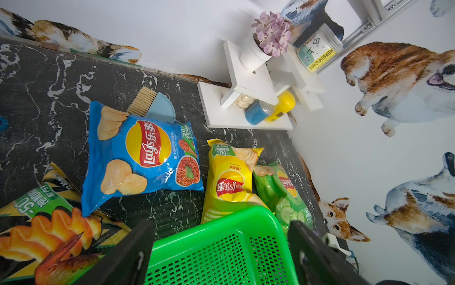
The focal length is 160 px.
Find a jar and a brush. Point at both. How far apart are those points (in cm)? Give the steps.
Jar: at (323, 45), depth: about 41.6 cm
Brush: at (139, 107), depth: about 37.7 cm
Offset across the image: about 48.7 cm
Depth offset = 41.6 - 37.7 = 3.9 cm
Straight-line distance = sqrt(offset across the image^2 + depth offset^2) = sqrt(48.7^2 + 3.9^2) = 48.9 cm
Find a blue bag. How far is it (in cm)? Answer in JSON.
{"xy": [149, 144], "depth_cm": 27.5}
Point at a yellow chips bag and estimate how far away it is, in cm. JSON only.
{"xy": [229, 197], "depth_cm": 34.0}
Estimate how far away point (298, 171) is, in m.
0.65
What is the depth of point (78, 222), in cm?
20.5
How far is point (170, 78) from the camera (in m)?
0.47
